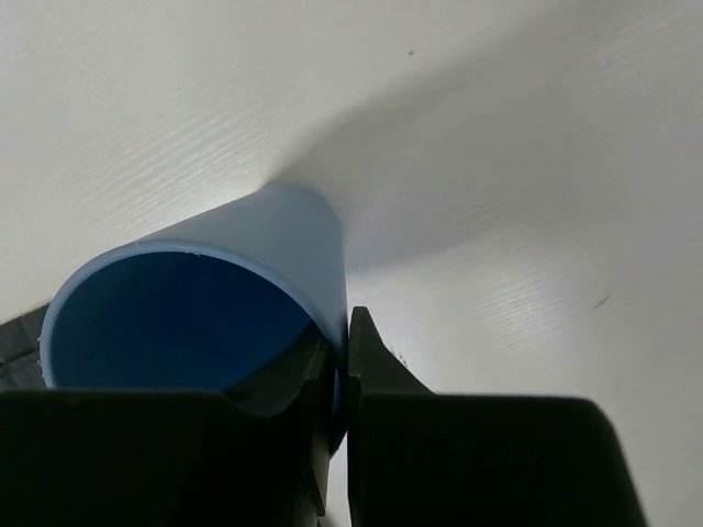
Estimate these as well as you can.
[request] Give me the range from the camera to the blue cup near x=291, y=225. Answer in millimetres.
[reply] Seen from the camera, the blue cup near x=291, y=225 lies at a depth of 161 millimeters.
[request] What depth does the camera see the surface at x=346, y=35 at, in millimetres?
[reply] By my estimate, the surface at x=346, y=35 is 209 millimeters from the camera.
[request] By how much does the camera's distance to the surface at x=476, y=355 exceed its distance to the surface at x=415, y=149, in millimetres?
[reply] The distance from the camera to the surface at x=476, y=355 minus the distance to the surface at x=415, y=149 comes out to 34 millimeters.
[request] does the surface at x=443, y=239 sit further than 100 millimeters away from the lens
Return a boolean.
[reply] true
[request] Distance of the surface at x=95, y=38 from the lens, in millimetres?
[reply] The range from the camera to the surface at x=95, y=38 is 216 millimeters.
[request] Along the viewing direction, how far away is the surface at x=390, y=27, in millimetres?
[reply] In this image, the depth of the surface at x=390, y=27 is roughly 207 millimeters.
[request] Looking at this photo, what's the depth of the surface at x=423, y=116, in millimetres?
[reply] The distance from the camera to the surface at x=423, y=116 is 219 millimeters.
